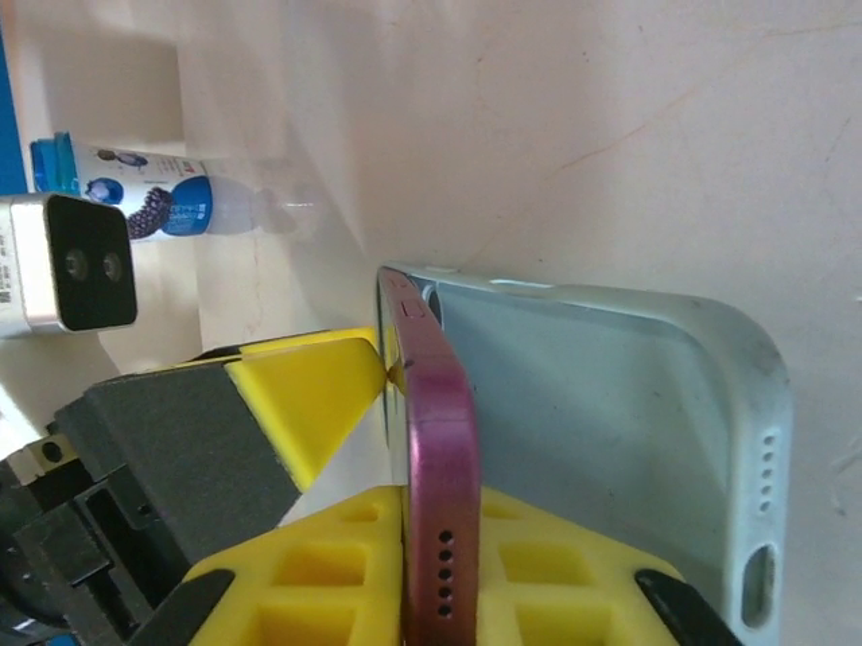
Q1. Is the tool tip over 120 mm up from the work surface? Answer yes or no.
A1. no

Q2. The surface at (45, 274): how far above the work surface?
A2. 111 mm

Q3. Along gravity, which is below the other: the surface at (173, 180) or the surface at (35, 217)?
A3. the surface at (173, 180)

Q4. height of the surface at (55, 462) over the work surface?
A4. 114 mm

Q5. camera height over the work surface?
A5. 105 mm

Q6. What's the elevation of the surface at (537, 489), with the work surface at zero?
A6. 0 mm

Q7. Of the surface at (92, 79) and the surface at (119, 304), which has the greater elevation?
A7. the surface at (119, 304)

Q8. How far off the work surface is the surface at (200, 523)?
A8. 86 mm

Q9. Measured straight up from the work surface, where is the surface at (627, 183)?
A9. 0 mm

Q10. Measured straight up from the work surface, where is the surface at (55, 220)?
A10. 106 mm

